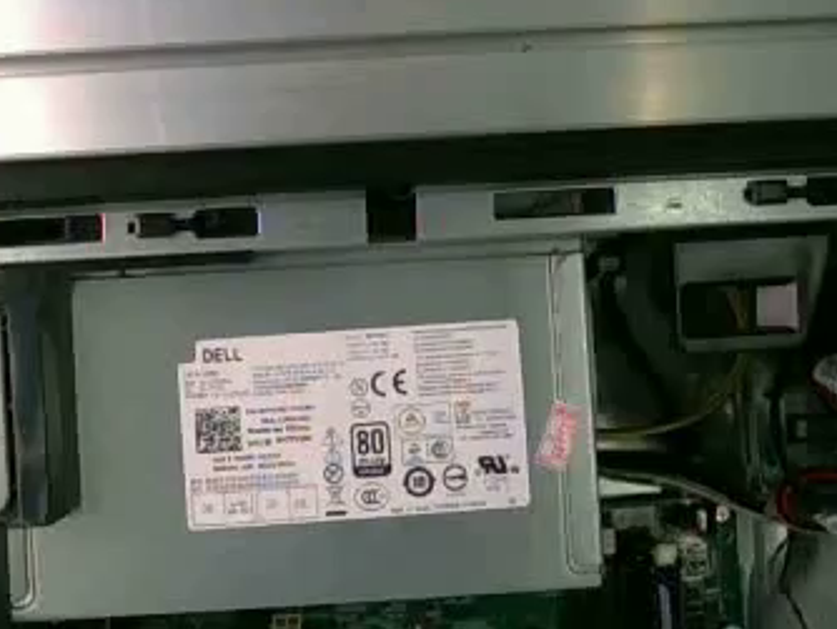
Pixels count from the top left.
How long is the white printed sticker @ (389, 419), as best you can tell? A rough figure will do. Tell me briefly.
End to end, the white printed sticker @ (389, 419) spans about 76 mm.
how wide would u say the white printed sticker @ (389, 419) is
A rough figure will do. Tell me briefly.
The estimated width of the white printed sticker @ (389, 419) is 42 mm.
Give me the depth of the white printed sticker @ (389, 419). A rough figure will do. Tell me briefly.
The z-distance from the camera to the white printed sticker @ (389, 419) is 224 mm.
